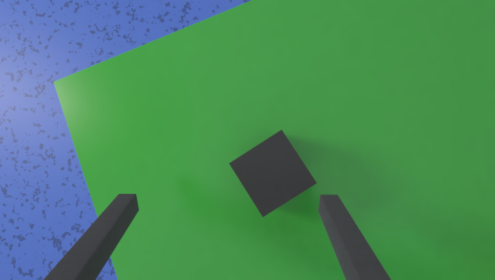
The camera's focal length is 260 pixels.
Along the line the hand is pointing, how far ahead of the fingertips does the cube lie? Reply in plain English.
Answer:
The cube lies ahead of the gripper tips, along the gripper axis, by 11 mm.
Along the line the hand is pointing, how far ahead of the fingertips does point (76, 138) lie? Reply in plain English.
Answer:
Point (76, 138) lies ahead of the gripper tips, along the gripper axis, by 62 mm.
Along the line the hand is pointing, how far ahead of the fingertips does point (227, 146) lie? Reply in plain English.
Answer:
Point (227, 146) lies ahead of the gripper tips, along the gripper axis, by 52 mm.
